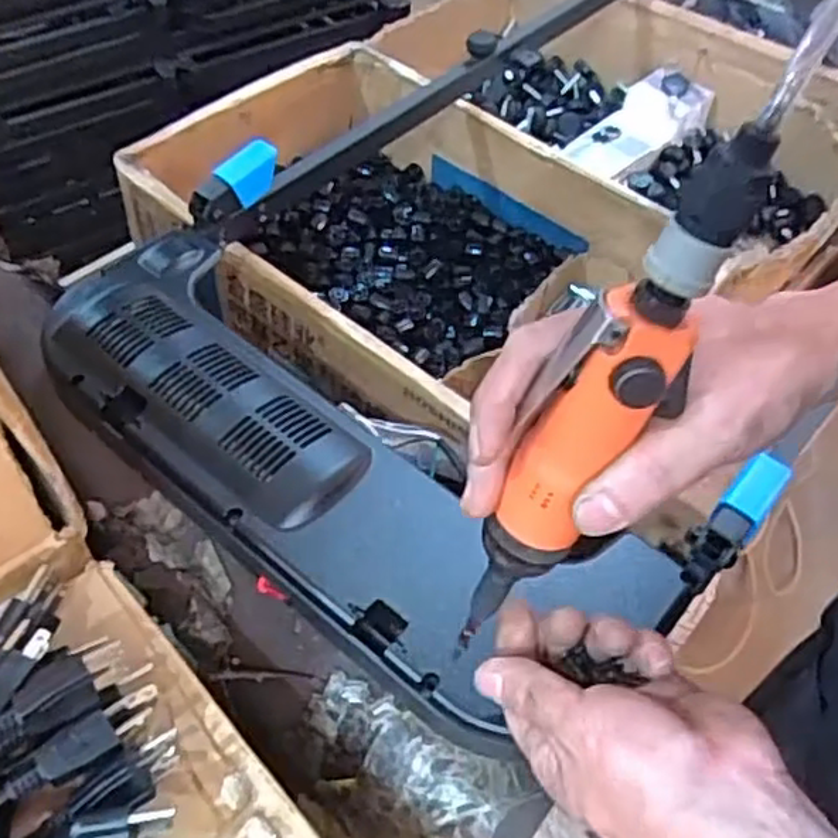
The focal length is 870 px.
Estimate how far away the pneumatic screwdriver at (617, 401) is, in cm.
34.3
